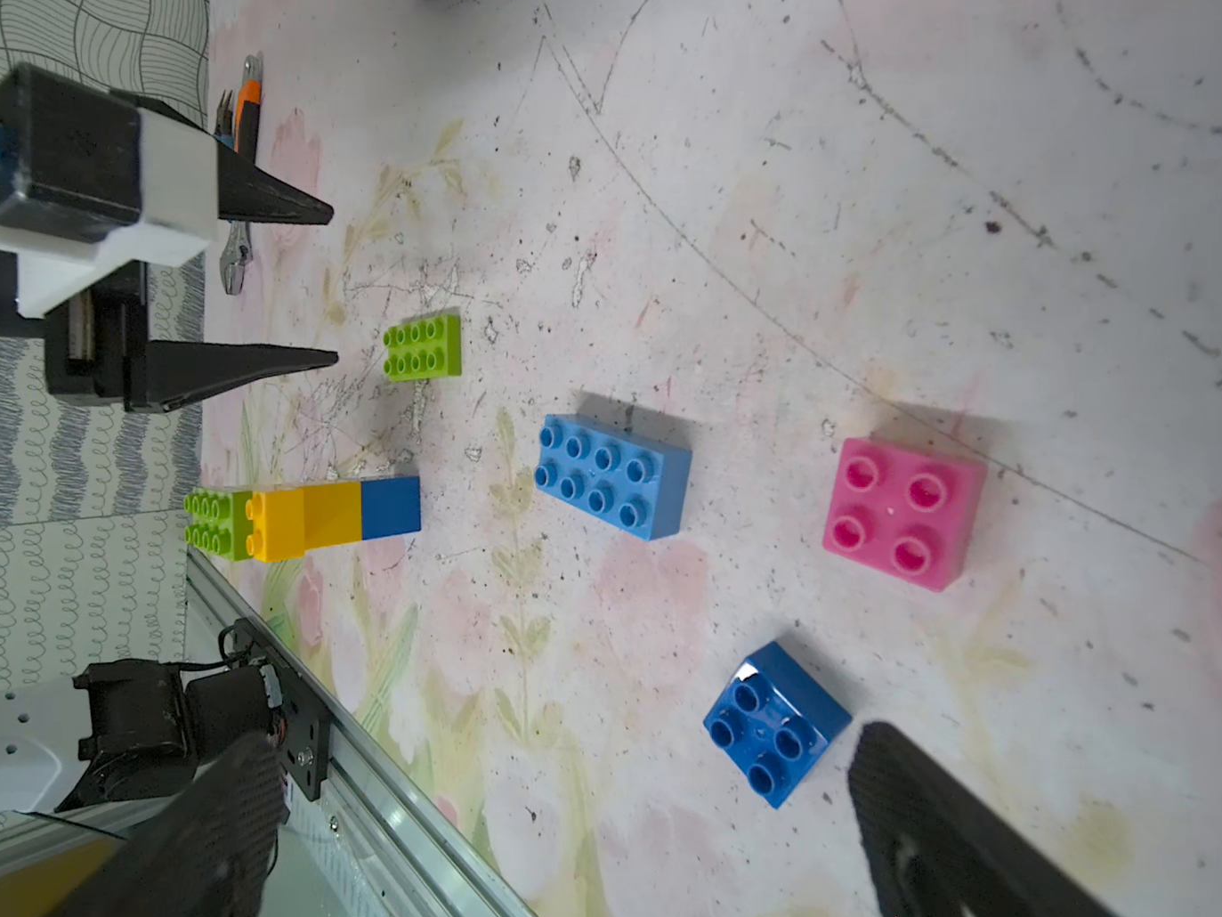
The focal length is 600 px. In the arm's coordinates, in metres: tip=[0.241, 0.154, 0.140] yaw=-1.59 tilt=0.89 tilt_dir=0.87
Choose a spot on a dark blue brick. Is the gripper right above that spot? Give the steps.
Dark blue brick: at (774, 723)
Going straight down, the gripper lands at: (850, 612)
Error right in the picture ≈ -0.017 m
Error up in the picture ≈ -0.032 m
Picture right, in the arm's axes = (cos(yaw), sin(yaw)) = (cos(-1.59), sin(-1.59)) = (-0.019, -1.000)
Picture up, in the arm's axes = (-sin(yaw), cos(yaw)) = (1.000, -0.019)
Move = error right × picture right + error up × picture up = -0.017 × (-0.019, -1.000) + (-0.032) × (1.000, -0.019) = (-0.032, 0.018) m
New position = tip + move = (0.241, 0.154) + (-0.032, 0.018) = (0.209, 0.172) m
Length of the move = √((-0.032)² + 0.018²) = 0.037 m
Lined up (within 0.02 m)? 0.037 ≥ 0.02, so no
